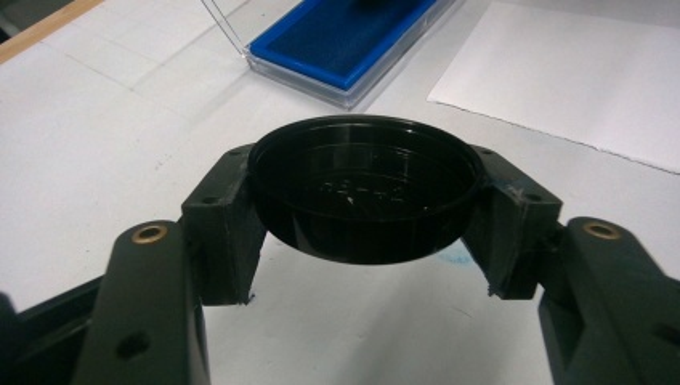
How far off is point (464,320) from whoever took this picture (inches)? No need to be exact.
Answer:
5
Point (137,64) closer than 6 in to the lens? Yes or no?
Answer:
No
How far is point (0,180) from where the picture was taken (inches)? No need to be exact.
Answer:
9
Is point (23,45) less than 20 in from the camera? Yes or no?
Answer:
Yes
Estimate depth: point (353,52). Use inches. No need to be exact.
Answer:
8
What distance separates point (626,130) from the camera (inches)? No need to be exact.
Answer:
7
i need the depth for point (12,283)
Use inches. No need to be exact.
Answer:
7
